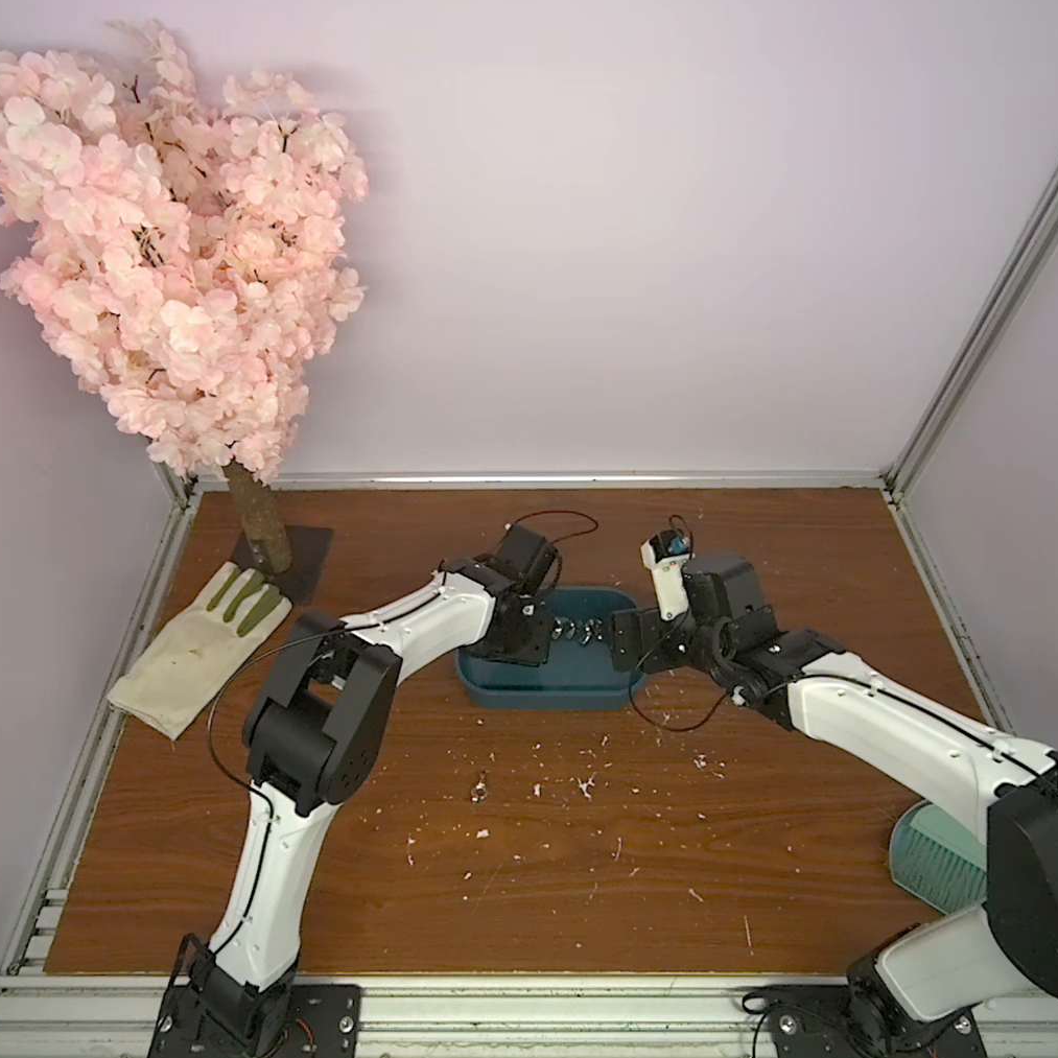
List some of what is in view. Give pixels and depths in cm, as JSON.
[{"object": "teal plastic storage box", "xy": [578, 617], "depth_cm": 104.5}, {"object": "white green work glove", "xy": [214, 637], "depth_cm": 104.7}, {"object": "pink artificial blossom tree", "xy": [181, 257], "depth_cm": 68.4}, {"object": "pile of silver wing nuts", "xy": [581, 630], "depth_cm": 104.3}]
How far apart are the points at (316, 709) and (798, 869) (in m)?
0.589
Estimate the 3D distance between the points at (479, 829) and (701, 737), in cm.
30.0
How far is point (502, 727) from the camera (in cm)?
96.5
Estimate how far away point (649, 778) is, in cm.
92.0
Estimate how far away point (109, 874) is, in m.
0.860
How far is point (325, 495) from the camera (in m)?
1.251
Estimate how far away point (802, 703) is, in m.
0.603
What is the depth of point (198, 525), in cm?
120.0
